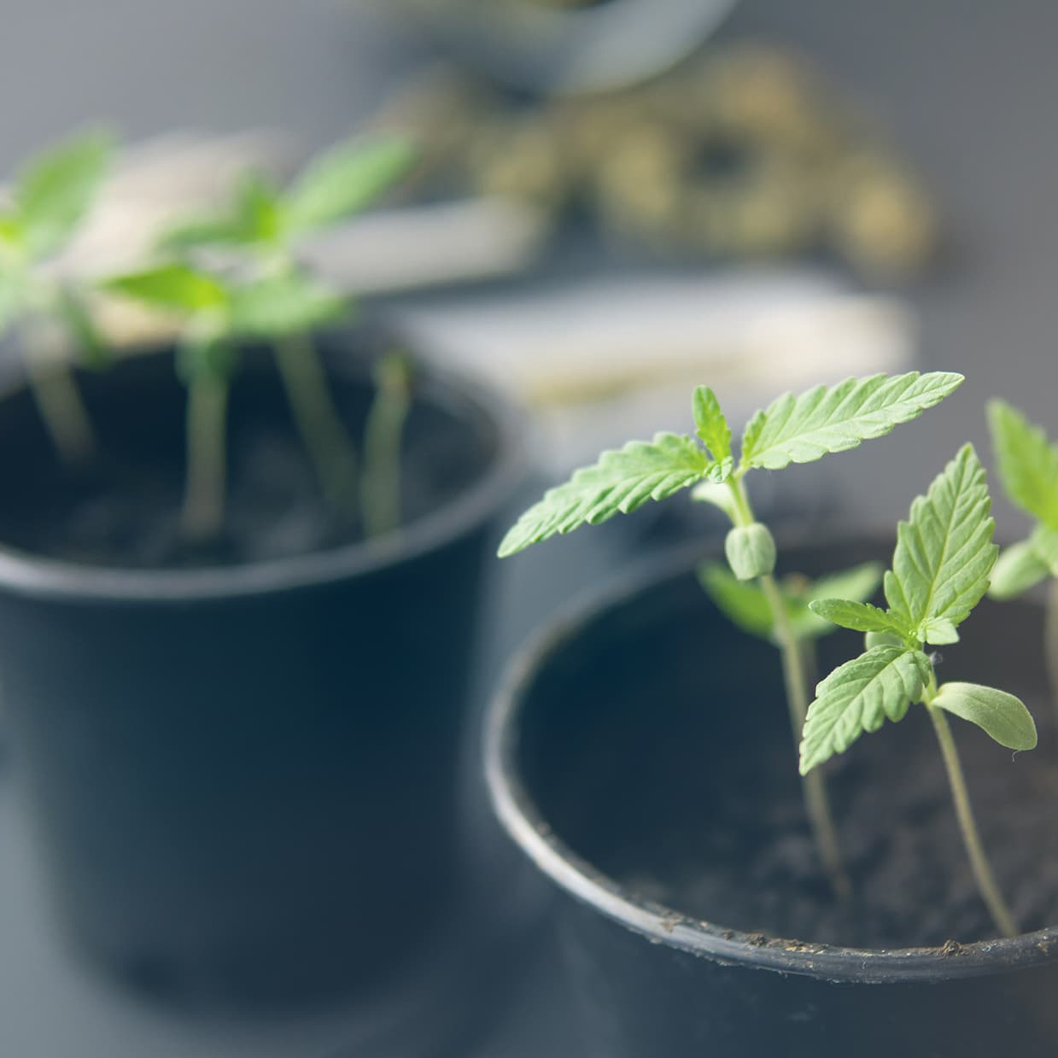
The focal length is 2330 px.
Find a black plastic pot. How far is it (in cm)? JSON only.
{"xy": [230, 692], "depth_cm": 34.4}
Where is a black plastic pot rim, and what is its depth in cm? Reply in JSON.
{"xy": [936, 961], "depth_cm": 26.8}
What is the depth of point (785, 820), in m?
0.32
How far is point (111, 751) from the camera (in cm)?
35.0
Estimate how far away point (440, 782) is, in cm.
37.5
